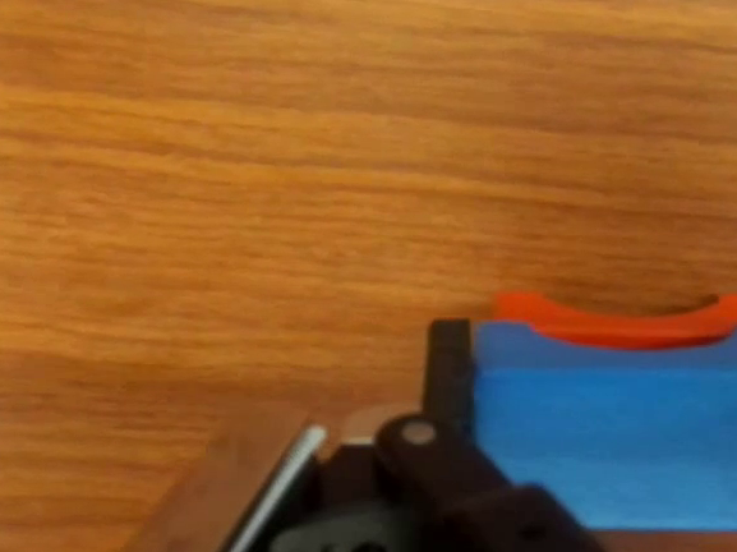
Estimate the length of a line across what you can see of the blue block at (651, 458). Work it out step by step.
Real span ≈ 3.0 cm
Endpoints: (651, 529), (653, 350)
Span in the image = √((653 - 651)² + (529 - 350)²) = 179 px
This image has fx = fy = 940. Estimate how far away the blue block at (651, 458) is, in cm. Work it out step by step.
Depth = focal length × real span / span in the image = 940 × 3.0 / 179 = 15.8 cm
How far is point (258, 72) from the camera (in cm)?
21.0
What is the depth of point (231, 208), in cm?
21.8
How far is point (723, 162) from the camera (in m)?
0.21
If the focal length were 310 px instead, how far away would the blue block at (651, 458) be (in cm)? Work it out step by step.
Depth = focal length × real span / span in the image = 310 × 3.0 / 179 = 5.2 cm
